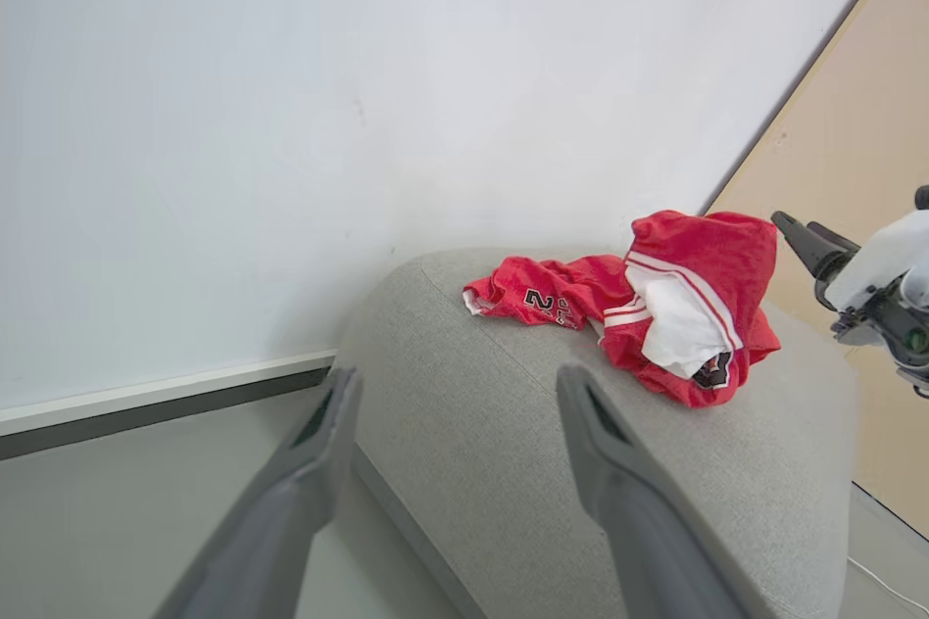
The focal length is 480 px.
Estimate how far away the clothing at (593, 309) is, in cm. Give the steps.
Physical size ≈ 26.6 cm
Endpoints: (470, 309), (759, 309)
Size in the image = 759 - 470 = 289 px
Depth = focal length * physical size / size in the image = 480 * 26.6 / 289 = 44.2 cm
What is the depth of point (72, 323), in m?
0.464
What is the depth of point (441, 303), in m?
0.513
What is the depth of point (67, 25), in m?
0.324
